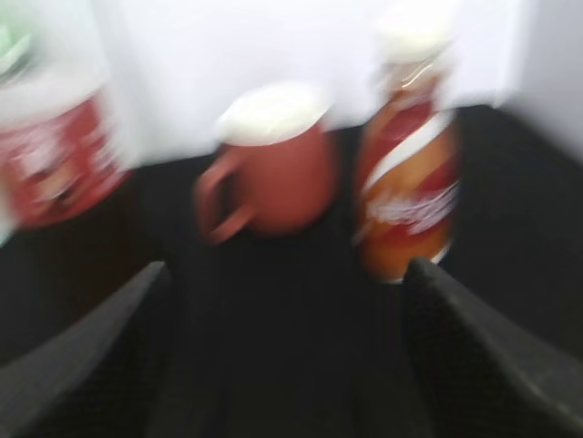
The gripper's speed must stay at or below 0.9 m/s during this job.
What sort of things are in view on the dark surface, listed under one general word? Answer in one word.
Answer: Containers
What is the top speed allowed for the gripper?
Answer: 0.9 m/s
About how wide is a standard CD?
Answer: About 12 cm
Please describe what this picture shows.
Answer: A blurry view of a dark surface with a red mug, an orange-red bottle with a white cap, and a red and white container at the left, with gripper fingers in the foreground.
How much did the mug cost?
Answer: I can't tell its price from a photo.
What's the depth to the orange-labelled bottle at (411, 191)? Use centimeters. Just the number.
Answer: 18.5
